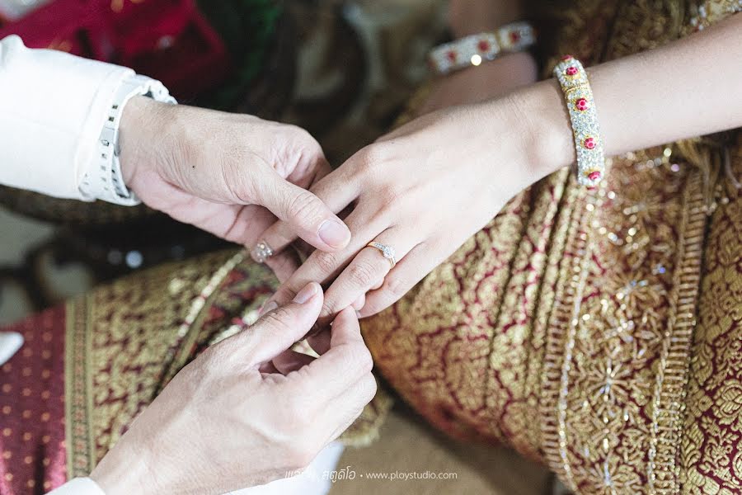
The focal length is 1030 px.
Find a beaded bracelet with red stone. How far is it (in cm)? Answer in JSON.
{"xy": [582, 120], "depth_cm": 47.7}
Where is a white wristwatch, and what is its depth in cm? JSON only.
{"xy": [109, 143], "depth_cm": 49.9}
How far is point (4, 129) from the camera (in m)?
0.50
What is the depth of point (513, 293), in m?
0.49
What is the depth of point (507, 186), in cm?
49.2
